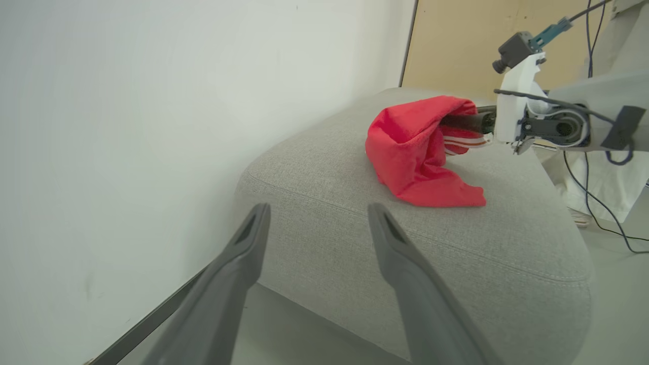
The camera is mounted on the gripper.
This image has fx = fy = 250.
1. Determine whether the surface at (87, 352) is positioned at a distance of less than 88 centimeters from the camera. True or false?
True.
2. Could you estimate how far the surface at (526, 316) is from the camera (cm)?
25.9 centimeters.
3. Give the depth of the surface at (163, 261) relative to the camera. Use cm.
46.9 centimeters.
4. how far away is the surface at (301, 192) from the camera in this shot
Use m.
0.365 meters.
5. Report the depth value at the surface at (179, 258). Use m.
0.503 meters.
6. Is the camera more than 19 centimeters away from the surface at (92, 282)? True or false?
True.
